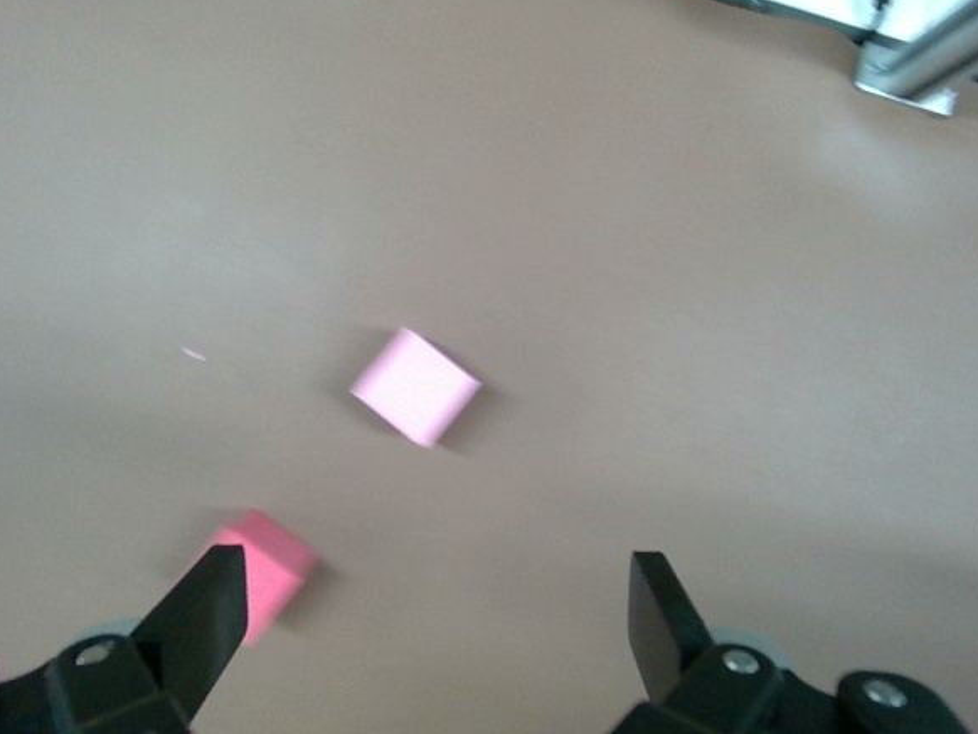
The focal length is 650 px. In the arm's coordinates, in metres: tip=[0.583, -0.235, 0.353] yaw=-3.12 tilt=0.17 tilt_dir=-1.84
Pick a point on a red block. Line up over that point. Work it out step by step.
Red block: pixel (265, 564)
Where the gripper would land: (446, 450)
Gap right in the picture ≈ -0.128 m
Gap up in the picture ≈ -0.070 m
Picture right, in the arm's axes = (cos(yaw), sin(yaw)) = (cos(-3.12), sin(-3.12)) = (-1.000, -0.022)
Picture up, in the arm's axes = (-sin(yaw), cos(yaw)) = (0.022, -1.000)
Move = gap right × picture right + gap up × picture up = -0.128 × (-1.000, -0.022) + (-0.070) × (0.022, -1.000) = (0.126, 0.073) m
Target = tip + move = (0.583, -0.235) + (0.126, 0.073) = (0.709, -0.162) m
Length of the move = √(0.126² + 0.073²) = 0.146 m
Lined up before moving (within 0.02 m)? 0.146 ≥ 0.02, so no
